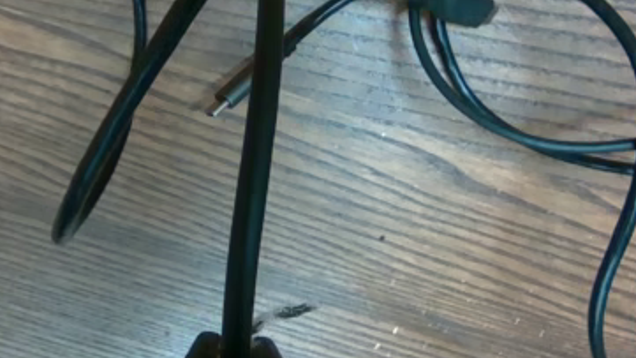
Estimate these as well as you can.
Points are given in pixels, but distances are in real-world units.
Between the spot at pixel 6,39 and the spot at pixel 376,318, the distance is 19.3 cm.
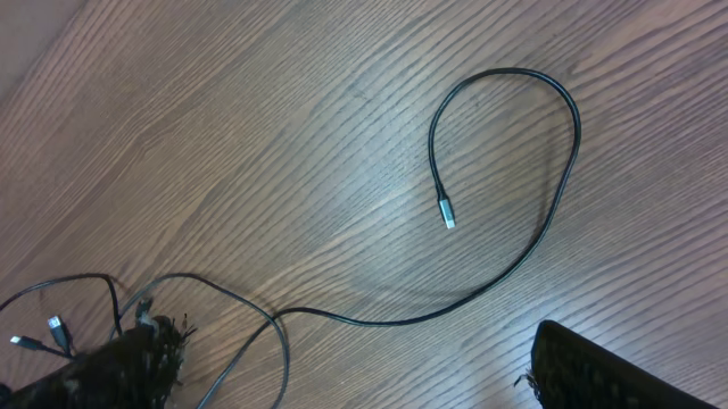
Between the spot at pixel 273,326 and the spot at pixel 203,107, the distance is 25.7 cm.
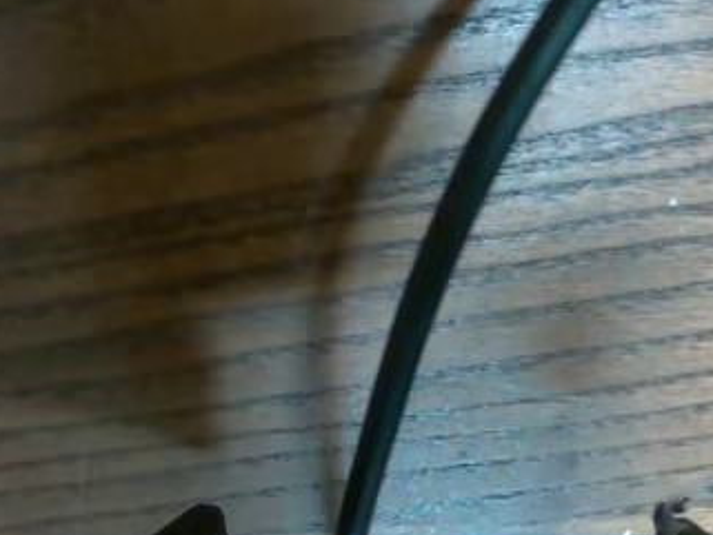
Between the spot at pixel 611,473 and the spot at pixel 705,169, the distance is 5.1 cm.
